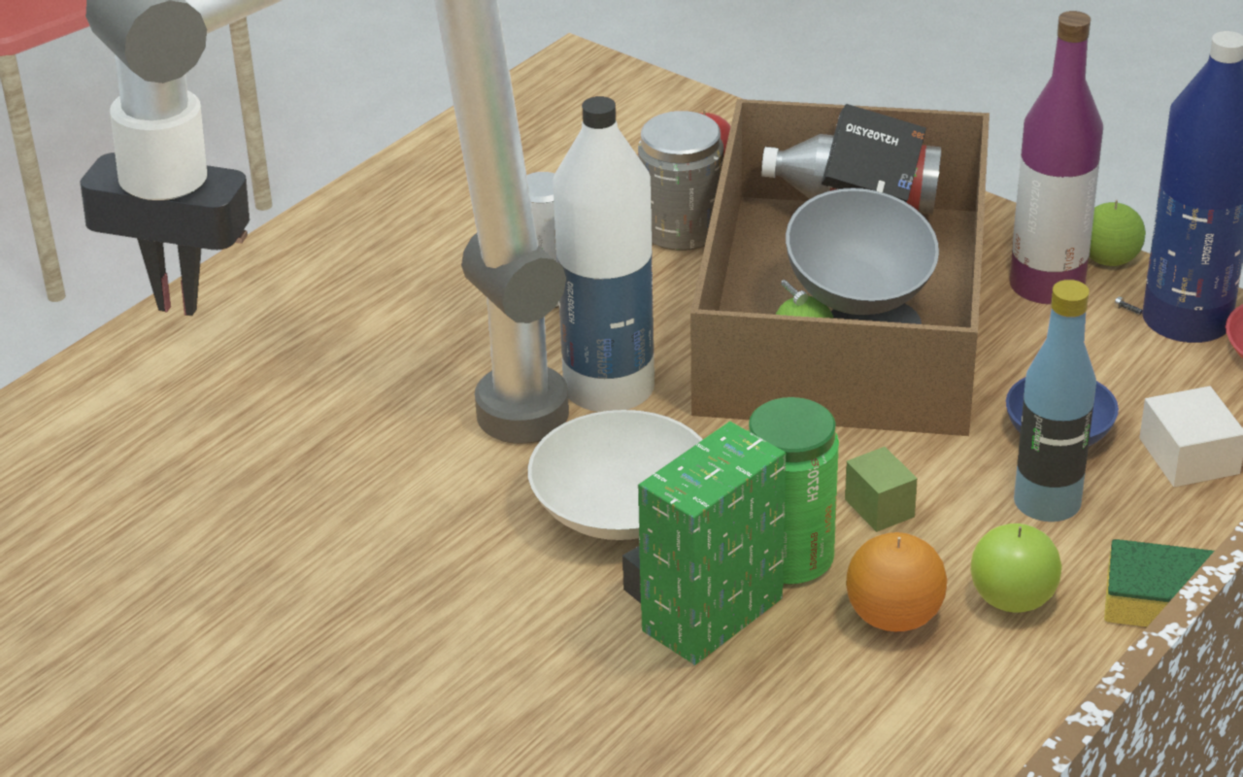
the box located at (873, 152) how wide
Approx. 0.09 m.

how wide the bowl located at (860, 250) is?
Approx. 0.14 m.

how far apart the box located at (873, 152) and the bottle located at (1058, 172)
Approx. 0.20 m.

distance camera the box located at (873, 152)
Approx. 2.38 m.

